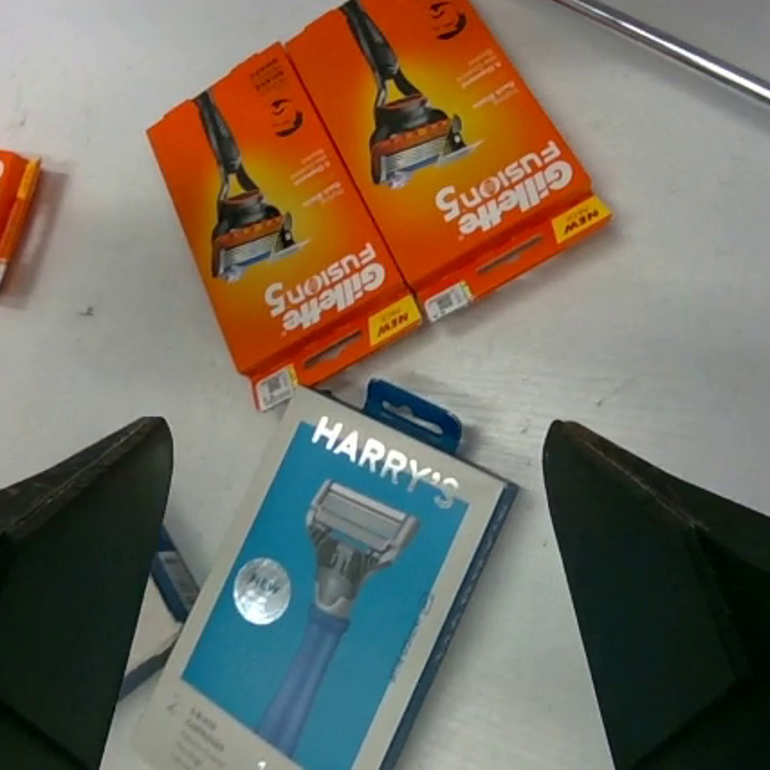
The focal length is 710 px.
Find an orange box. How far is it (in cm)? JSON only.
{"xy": [475, 188], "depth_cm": 35.0}
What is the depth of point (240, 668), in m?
0.32
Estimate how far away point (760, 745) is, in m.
0.07
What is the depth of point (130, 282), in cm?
44.2
